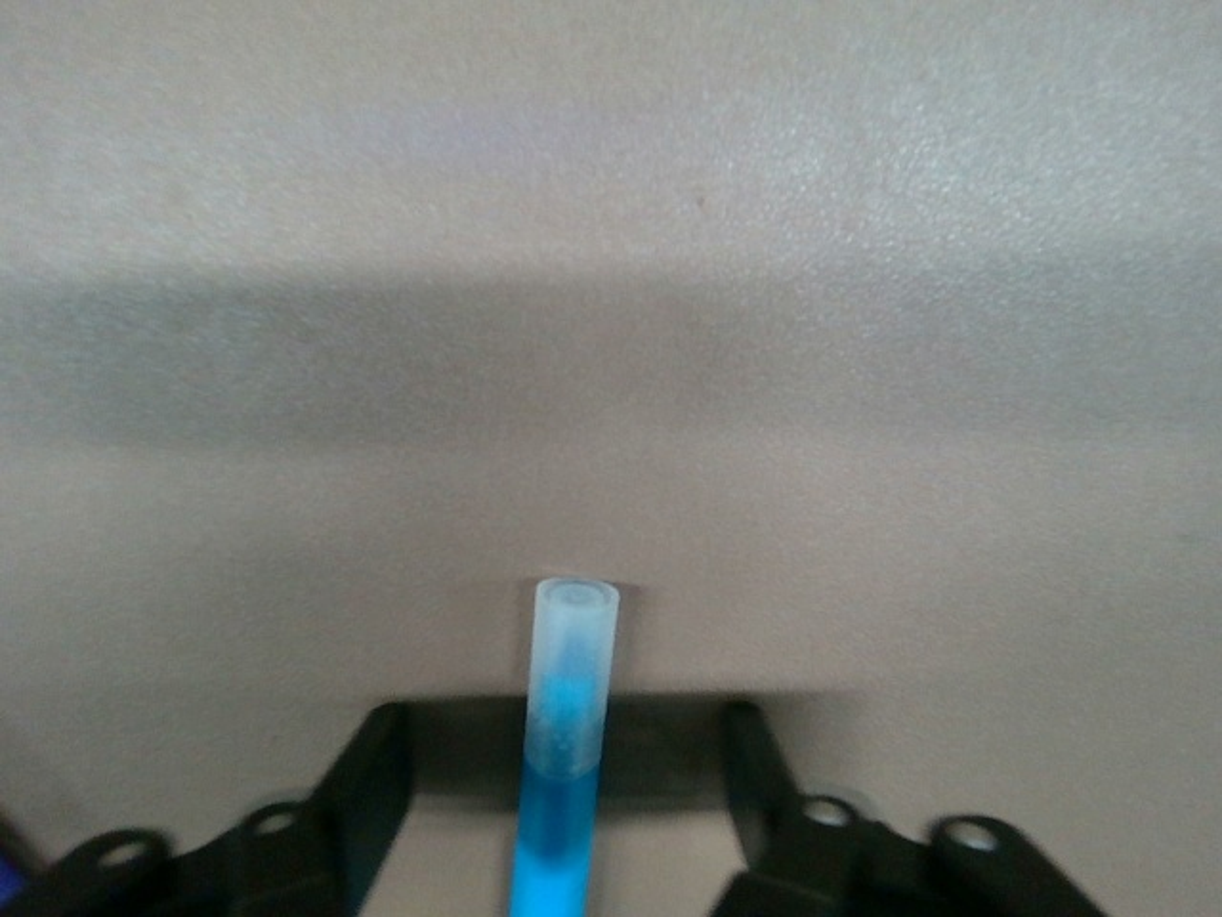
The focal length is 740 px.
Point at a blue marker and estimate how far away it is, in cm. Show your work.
Position in the image: (575, 652)
Opposite edges: (524, 746), (600, 752)
Size in pixels = √((600 - 524)² + (752 - 746)²) = 76 px
Real size ≈ 1.4 cm
Distance from the camera = focal length · real size / size in pixels = 740 · 1.4 / 76 = 13.6 cm
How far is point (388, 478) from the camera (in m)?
0.137
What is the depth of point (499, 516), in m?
0.139
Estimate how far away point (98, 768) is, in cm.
15.5
